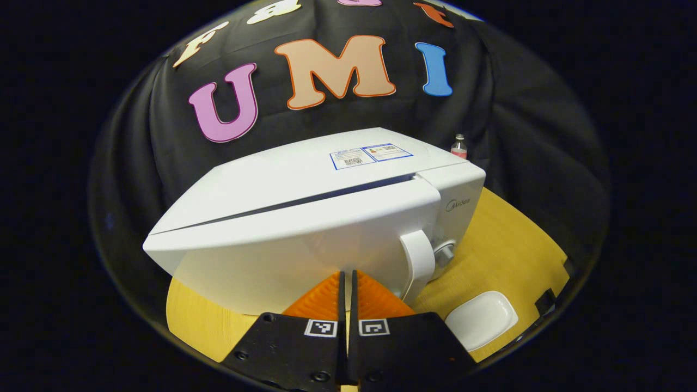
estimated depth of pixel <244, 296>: 15 centimetres
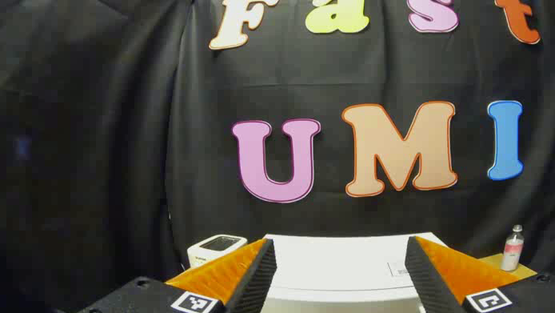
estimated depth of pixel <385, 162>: 71 centimetres
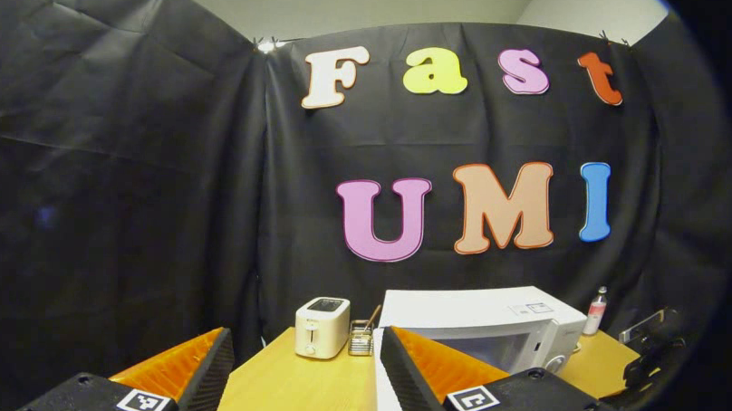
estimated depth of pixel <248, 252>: 97 centimetres
